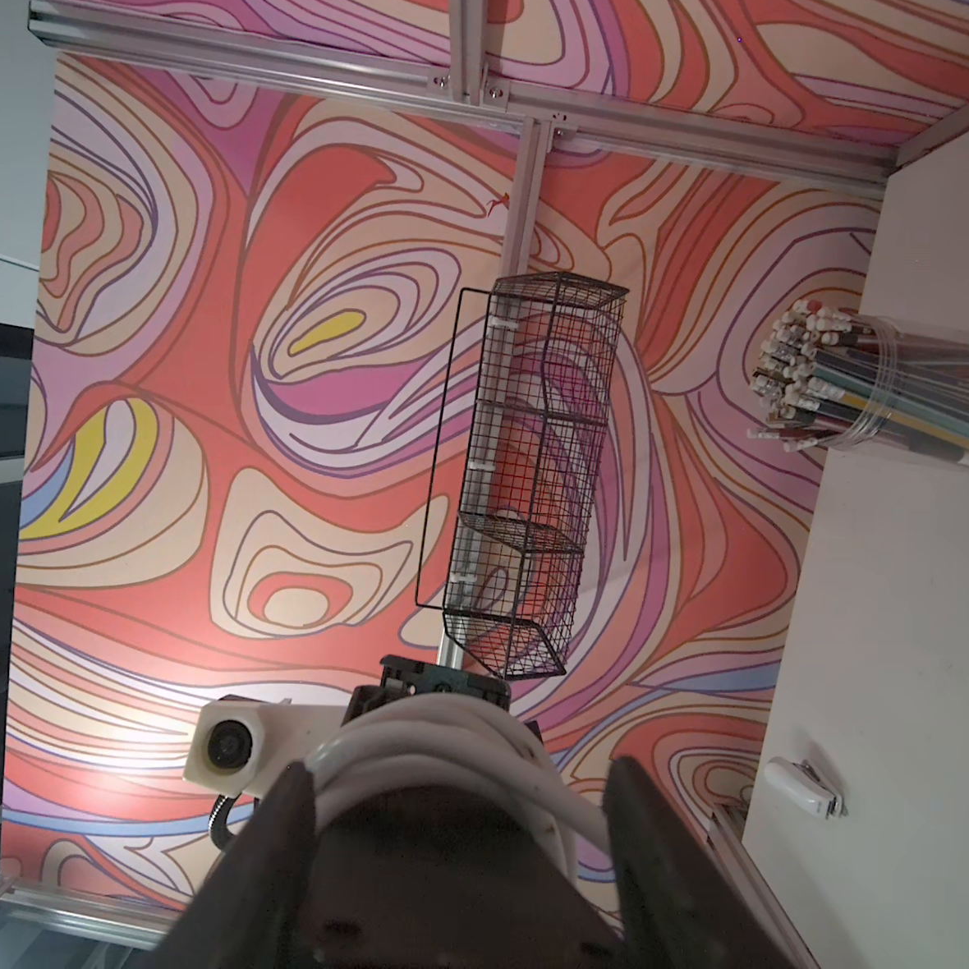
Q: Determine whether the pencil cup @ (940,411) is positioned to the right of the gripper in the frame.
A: Yep
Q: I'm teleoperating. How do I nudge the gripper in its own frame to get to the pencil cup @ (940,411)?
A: Right by 0.295 metres, down by 0.031 metres and forward by 0.260 metres
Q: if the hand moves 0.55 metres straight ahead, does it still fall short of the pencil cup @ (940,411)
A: Nope
